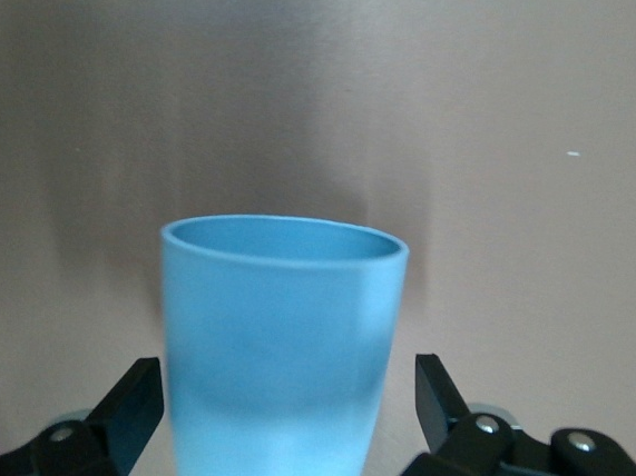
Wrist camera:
In the picture from the camera on the wrist, what's the up/down difference between the cup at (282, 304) and the gripper's direction line? [meters] Answer in JSON. Count up as positive.
Answer:
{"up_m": 0.038}
